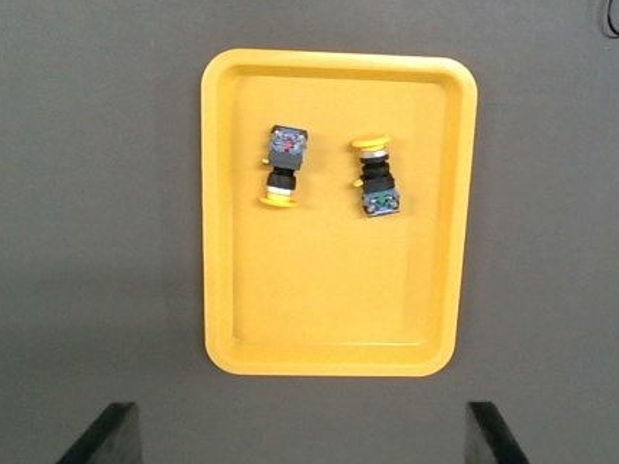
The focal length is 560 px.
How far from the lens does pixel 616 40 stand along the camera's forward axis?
1.795 feet

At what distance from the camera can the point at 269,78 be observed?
1.811 feet

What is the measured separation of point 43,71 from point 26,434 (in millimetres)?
404

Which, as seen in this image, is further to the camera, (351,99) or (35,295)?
(35,295)

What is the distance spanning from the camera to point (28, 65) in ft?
1.806

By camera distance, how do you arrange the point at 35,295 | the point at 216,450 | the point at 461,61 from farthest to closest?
the point at 216,450 → the point at 35,295 → the point at 461,61

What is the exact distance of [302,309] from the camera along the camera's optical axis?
23.95 inches

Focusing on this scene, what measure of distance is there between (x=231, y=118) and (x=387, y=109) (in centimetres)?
15.7

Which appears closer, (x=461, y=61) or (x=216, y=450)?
(x=461, y=61)

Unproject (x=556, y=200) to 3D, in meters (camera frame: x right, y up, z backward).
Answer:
(0.265, 0.034, -0.585)

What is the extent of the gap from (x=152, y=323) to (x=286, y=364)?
0.500 feet

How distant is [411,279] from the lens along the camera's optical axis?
60.1 cm

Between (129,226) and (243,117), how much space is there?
16.6 centimetres

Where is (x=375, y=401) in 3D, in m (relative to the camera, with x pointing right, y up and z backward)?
(0.076, -0.194, -0.636)

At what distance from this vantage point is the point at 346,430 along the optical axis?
0.644 metres

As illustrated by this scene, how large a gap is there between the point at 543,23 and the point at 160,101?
0.392m

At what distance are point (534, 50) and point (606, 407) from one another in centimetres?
41.8

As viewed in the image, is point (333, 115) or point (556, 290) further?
point (556, 290)

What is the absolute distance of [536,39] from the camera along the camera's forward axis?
54.7 centimetres

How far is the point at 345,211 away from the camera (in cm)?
58.4

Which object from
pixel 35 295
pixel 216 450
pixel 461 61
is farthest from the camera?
pixel 216 450

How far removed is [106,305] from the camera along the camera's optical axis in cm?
60.8

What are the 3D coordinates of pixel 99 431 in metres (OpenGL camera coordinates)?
(-0.050, -0.048, -0.135)
